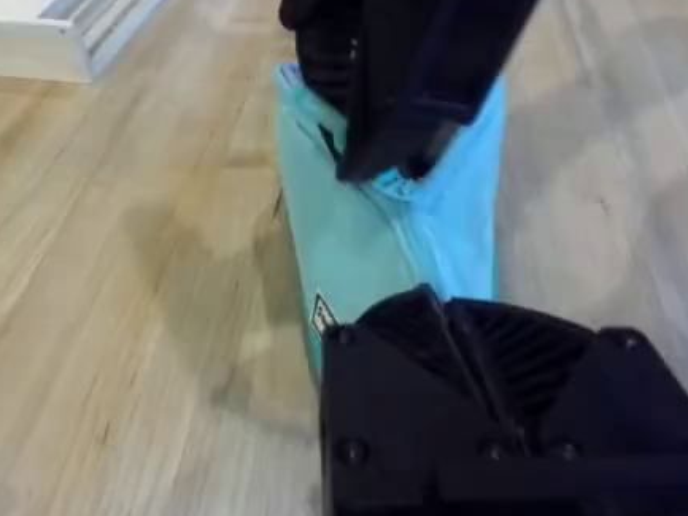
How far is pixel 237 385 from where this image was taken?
0.971ft

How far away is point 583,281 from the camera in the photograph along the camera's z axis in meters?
0.340

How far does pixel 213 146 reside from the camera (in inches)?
16.58

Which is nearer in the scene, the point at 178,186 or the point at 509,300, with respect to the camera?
the point at 509,300

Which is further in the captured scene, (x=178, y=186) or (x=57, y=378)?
(x=178, y=186)

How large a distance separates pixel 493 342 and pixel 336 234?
12.2cm

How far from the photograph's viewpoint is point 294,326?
31.9 centimetres

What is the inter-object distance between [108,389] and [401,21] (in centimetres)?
23.0

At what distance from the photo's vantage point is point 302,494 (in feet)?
0.855

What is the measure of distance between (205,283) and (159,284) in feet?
0.090

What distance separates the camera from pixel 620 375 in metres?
0.128

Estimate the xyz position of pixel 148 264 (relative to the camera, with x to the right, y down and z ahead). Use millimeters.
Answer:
(-119, 4, 348)

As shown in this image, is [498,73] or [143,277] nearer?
[498,73]

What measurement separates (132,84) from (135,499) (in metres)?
0.343

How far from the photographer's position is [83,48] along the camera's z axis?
45.6 centimetres

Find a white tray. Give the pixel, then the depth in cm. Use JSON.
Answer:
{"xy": [61, 19], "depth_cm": 46.9}

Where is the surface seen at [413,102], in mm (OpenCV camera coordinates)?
(21, -48, 180)

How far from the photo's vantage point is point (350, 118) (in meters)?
0.213
